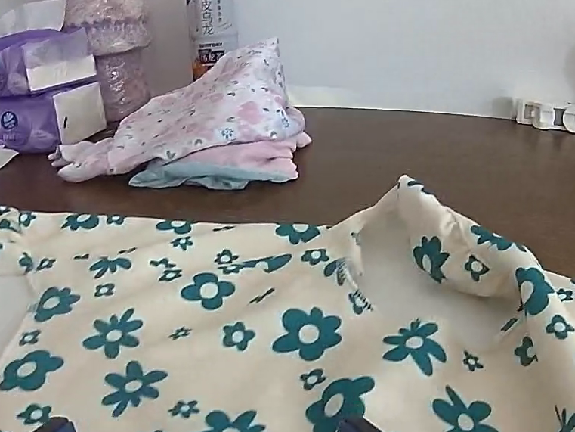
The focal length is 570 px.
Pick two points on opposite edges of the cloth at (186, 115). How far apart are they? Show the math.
Physical size ≈ 24.0 cm
Opposite edges: (54, 155), (285, 87)
Size in pixels = √((285 - 54)² + (155 - 87)²) = 241 px
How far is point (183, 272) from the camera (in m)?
0.329
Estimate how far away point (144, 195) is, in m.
0.464
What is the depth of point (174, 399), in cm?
23.5
